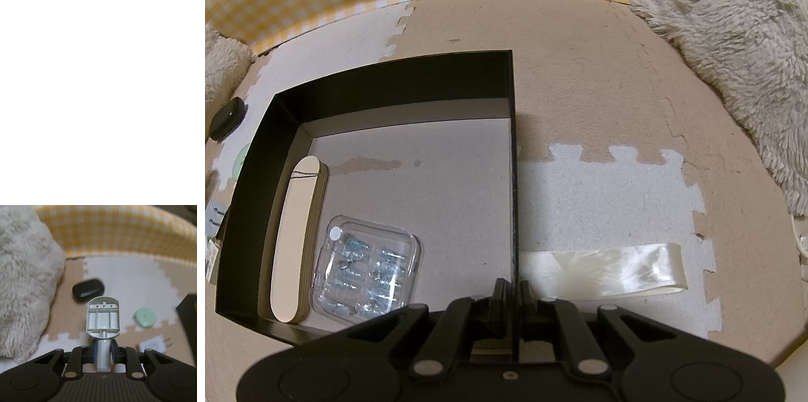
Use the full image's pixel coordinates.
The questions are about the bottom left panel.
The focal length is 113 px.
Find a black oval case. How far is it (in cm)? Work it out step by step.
Location: (88, 290)
Endpoints: (73, 296), (103, 284)
Size in the image = √((103 - 73)² + (296 - 284)²) = 32 px
Real size ≈ 7.7 cm
Distance from the camera = focal length × real size / size in the image = 113 × 7.7 / 32 = 27.2 cm
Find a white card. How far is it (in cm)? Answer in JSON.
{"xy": [153, 343], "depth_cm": 19.2}
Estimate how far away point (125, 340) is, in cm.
22.9
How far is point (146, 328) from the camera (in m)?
0.24
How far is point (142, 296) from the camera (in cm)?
29.4
